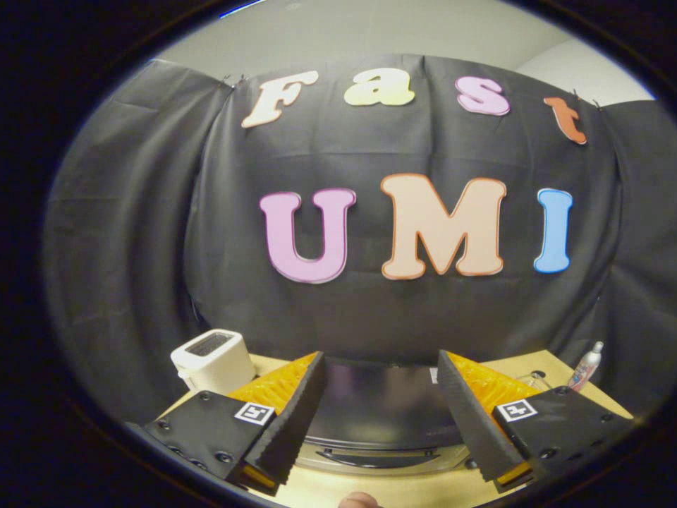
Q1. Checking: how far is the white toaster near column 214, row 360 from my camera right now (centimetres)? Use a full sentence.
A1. The distance between the lens and the white toaster near column 214, row 360 is 38.2 centimetres.

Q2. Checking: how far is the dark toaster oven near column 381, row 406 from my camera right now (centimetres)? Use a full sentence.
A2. The distance between the lens and the dark toaster oven near column 381, row 406 is 37.6 centimetres.

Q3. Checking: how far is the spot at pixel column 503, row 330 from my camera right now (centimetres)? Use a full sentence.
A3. The distance between the lens and the spot at pixel column 503, row 330 is 53.4 centimetres.

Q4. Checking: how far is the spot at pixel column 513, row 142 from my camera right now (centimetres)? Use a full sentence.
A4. The distance between the lens and the spot at pixel column 513, row 142 is 46.8 centimetres.

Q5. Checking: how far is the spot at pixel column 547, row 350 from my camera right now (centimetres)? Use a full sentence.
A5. The distance between the lens and the spot at pixel column 547, row 350 is 49.3 centimetres.

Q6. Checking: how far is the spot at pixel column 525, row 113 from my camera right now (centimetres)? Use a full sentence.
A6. The distance between the lens and the spot at pixel column 525, row 113 is 43.9 centimetres.

